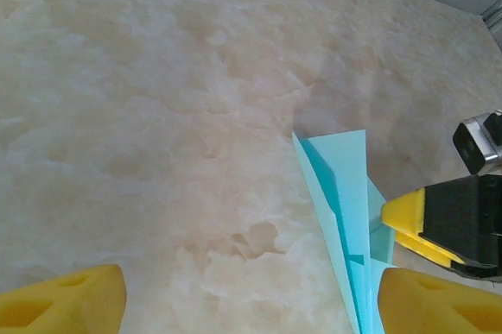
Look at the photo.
Query: Looking at the image, does the paper at x=347, y=200 sit to the right of the end effector?
[A] Yes
[B] No
Result: A
Query: How far in the gripper's pointing direction does the paper at x=347, y=200 lie beyond the fingertips?
[A] 16 cm
[B] 7 cm
[C] 33 cm
Result: A
